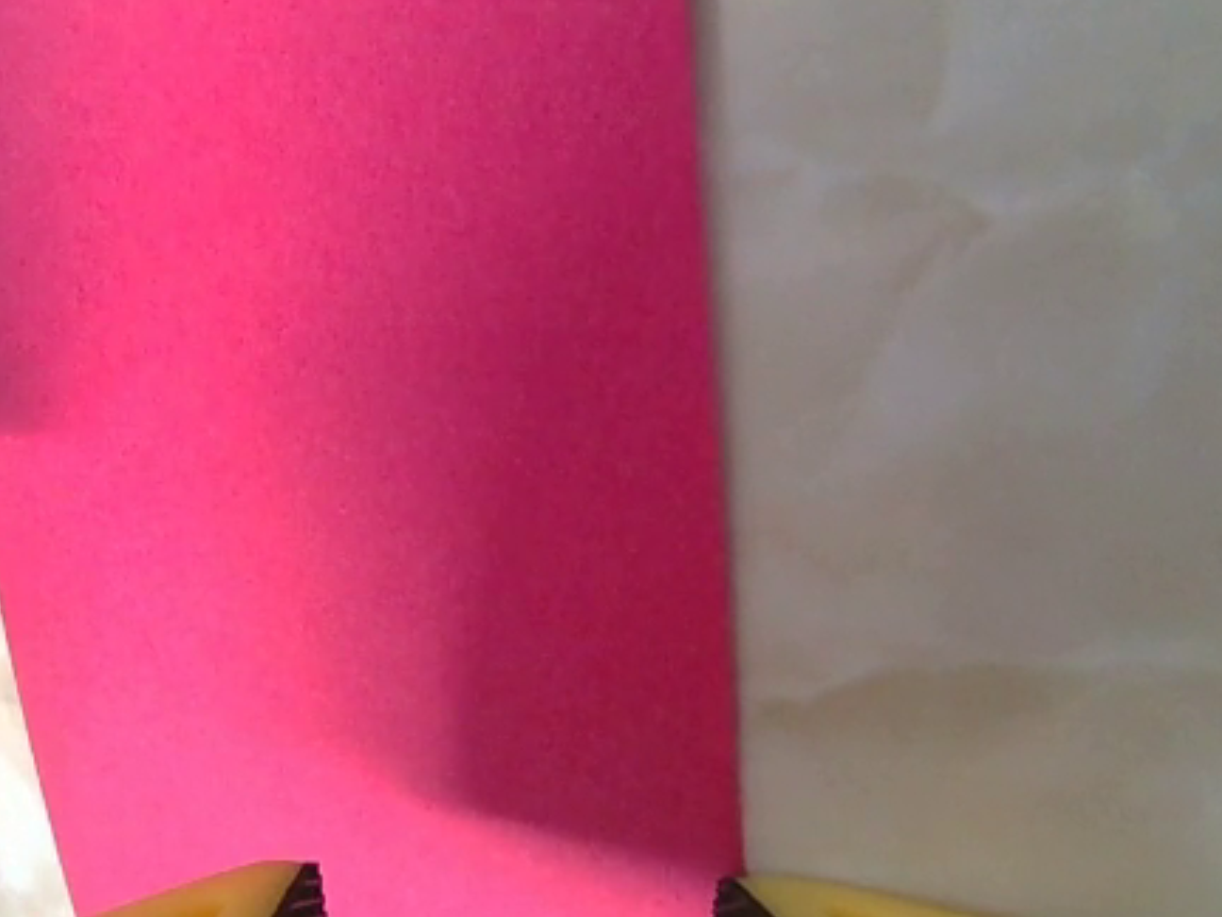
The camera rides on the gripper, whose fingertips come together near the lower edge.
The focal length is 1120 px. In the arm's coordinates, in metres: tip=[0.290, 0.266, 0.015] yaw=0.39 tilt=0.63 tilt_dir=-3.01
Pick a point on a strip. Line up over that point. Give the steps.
Strip: at (329, 312)
Where the gripper would land: (583, 867)
Gap right in the image ≈ -0.027 m
Gap up in the image ≈ 0.048 m
Image right, in the arm's axes = (cos(yaw), sin(yaw)) = (cos(0.39), sin(0.39)) = (0.925, 0.380)
Image up, in the arm's axes = (-sin(yaw), cos(yaw)) = (-0.380, 0.925)
Move = gap right × image right + gap up × image up = -0.027 × (0.925, 0.380) + 0.048 × (-0.380, 0.925) = (-0.043, 0.034) m
Target = tip + move = (0.290, 0.266) + (-0.043, 0.034) = (0.247, 0.300) m
Length of the move = √((-0.043)² + 0.034²) = 0.055 m
Already lined up (within 0.02 m)? 0.055 ≥ 0.02, so no
